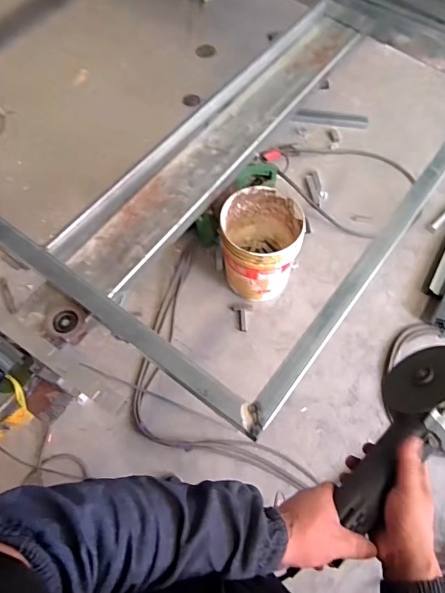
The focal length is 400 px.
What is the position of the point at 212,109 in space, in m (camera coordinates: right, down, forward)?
(-0.026, -0.565, 1.265)

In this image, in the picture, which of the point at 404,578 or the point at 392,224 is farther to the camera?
the point at 392,224

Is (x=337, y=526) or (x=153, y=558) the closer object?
(x=153, y=558)

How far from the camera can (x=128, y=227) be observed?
107.7cm

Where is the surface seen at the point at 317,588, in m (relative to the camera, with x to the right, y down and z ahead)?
(0.330, 1.015, 1.281)

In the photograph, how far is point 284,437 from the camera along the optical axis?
151.1cm

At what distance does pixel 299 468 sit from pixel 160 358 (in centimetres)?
85.3

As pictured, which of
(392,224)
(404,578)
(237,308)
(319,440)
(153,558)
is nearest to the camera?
(153,558)

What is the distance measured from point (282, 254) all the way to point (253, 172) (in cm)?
52.9

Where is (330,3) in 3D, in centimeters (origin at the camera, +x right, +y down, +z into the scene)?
(41.2, -109.4, 156.7)

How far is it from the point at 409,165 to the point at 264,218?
99.8 cm

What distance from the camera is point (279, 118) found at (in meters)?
1.292

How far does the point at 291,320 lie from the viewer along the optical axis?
173.6 cm

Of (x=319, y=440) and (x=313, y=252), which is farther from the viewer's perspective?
(x=313, y=252)

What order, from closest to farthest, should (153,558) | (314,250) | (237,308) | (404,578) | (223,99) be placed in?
1. (153,558)
2. (404,578)
3. (223,99)
4. (237,308)
5. (314,250)

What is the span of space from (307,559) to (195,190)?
940 millimetres

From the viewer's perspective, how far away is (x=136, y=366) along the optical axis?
1.623 m

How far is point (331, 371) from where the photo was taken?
161.6 cm

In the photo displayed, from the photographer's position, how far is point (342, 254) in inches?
73.25

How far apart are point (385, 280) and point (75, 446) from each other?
152.0 cm

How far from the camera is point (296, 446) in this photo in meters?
1.494

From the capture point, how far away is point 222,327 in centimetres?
170.8

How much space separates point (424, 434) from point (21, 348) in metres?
0.807
